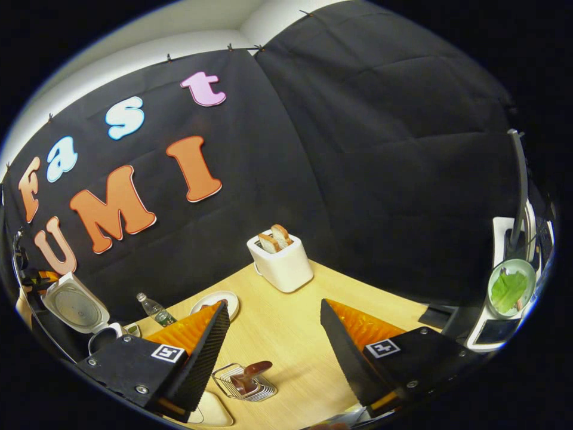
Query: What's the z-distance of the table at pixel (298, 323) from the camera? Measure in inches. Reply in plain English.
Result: Estimated at 16.4 inches.
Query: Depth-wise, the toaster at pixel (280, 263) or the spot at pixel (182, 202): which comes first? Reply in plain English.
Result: The toaster at pixel (280, 263) is the nearer one.
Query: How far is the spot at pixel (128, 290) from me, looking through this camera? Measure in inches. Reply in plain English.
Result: 23.3 inches.
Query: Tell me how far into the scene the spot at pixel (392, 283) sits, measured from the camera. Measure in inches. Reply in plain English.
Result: 34.2 inches from the camera.
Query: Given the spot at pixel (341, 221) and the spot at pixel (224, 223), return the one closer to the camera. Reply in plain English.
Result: The spot at pixel (224, 223), it seems.
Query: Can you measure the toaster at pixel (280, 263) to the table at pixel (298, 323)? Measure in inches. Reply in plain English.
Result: Approximately 7.6 inches.
